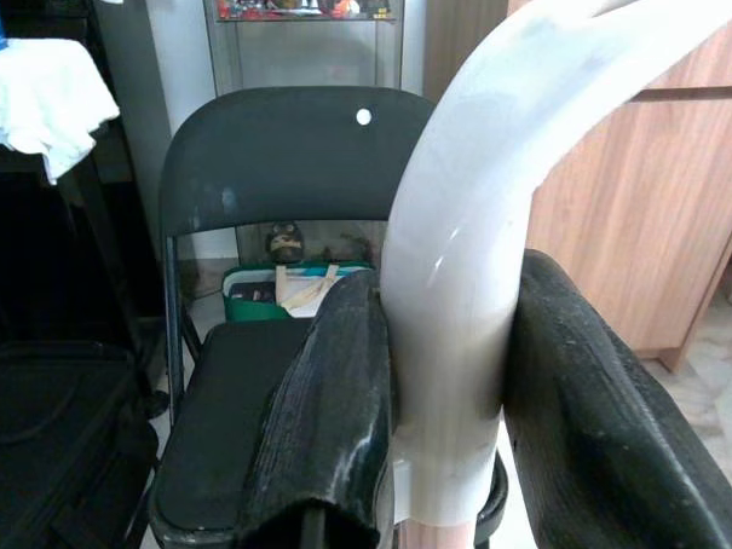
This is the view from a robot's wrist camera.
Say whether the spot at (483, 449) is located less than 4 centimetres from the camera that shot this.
no
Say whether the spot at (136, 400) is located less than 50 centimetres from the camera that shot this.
no
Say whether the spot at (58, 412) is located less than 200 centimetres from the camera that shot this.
yes
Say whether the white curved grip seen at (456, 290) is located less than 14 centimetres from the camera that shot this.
yes
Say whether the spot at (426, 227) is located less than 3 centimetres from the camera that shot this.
no
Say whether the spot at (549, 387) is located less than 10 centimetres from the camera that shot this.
yes
